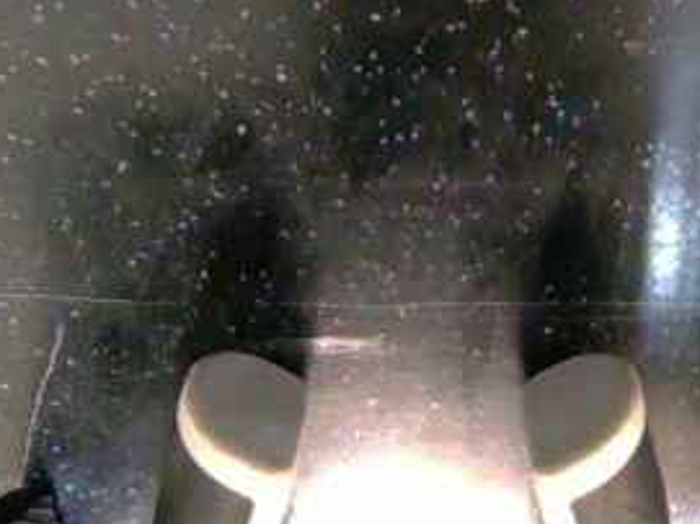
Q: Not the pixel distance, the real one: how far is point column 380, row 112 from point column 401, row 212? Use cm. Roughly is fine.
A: 1 cm
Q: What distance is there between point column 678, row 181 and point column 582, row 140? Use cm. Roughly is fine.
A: 1 cm
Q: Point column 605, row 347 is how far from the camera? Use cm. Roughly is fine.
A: 9 cm
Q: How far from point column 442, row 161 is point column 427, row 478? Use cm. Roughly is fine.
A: 4 cm
